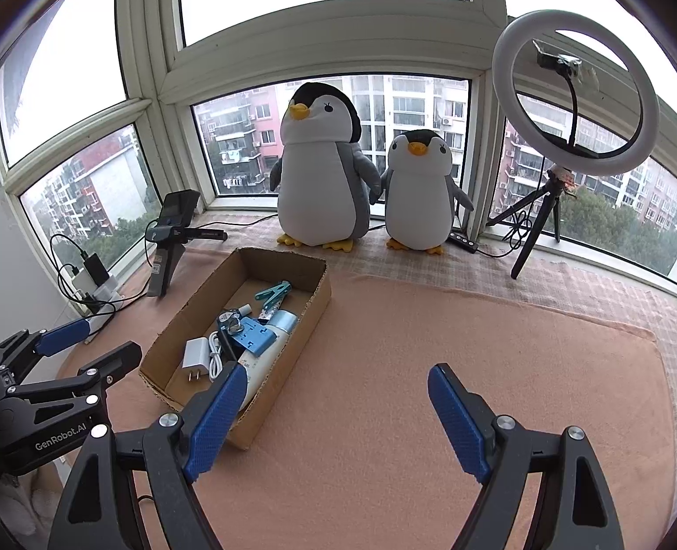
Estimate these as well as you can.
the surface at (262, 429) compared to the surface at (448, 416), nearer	the surface at (448, 416)
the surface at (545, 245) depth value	47 cm
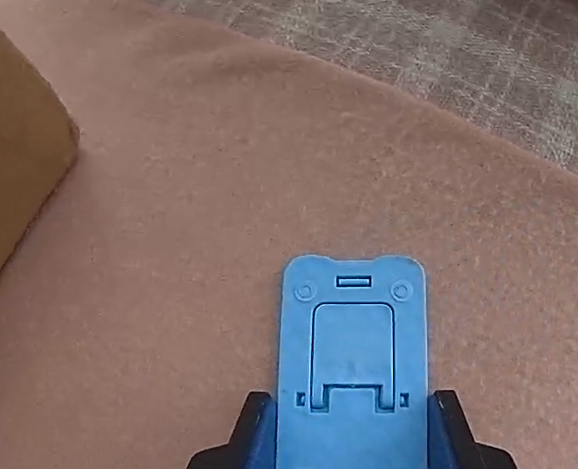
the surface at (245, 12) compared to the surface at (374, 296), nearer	the surface at (374, 296)
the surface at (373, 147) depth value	15 cm
